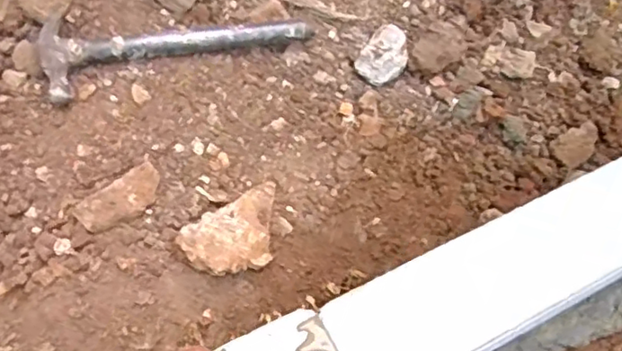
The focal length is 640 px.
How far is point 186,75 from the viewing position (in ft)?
2.42

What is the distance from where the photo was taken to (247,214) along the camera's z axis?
2.190 feet

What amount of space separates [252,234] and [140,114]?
18.4cm

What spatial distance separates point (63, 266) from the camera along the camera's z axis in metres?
0.63

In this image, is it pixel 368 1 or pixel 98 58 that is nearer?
pixel 98 58

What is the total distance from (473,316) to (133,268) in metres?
0.34

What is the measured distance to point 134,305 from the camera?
64.7 centimetres

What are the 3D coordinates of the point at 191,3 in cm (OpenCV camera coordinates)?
(-14.4, -20.6, 76.3)

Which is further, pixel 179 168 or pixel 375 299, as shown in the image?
pixel 179 168

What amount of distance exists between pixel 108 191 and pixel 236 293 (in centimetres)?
16.8

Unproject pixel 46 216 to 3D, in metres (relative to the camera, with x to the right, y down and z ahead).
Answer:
(-0.270, 0.042, 0.649)

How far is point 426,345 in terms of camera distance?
600mm

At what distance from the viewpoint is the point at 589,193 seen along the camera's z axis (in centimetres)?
70.1

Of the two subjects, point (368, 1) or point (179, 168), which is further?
point (368, 1)

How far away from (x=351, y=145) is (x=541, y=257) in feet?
0.81

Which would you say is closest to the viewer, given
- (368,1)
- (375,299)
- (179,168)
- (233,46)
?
(375,299)

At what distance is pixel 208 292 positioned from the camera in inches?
25.75

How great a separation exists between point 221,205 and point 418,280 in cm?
21.6

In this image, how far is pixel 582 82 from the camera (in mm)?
968

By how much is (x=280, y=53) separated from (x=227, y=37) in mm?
73

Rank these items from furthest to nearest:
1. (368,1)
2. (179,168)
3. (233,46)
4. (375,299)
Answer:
(368,1), (233,46), (179,168), (375,299)

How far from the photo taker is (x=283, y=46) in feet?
2.59

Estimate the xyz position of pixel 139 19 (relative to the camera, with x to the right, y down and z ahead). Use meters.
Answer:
(-0.205, -0.187, 0.762)
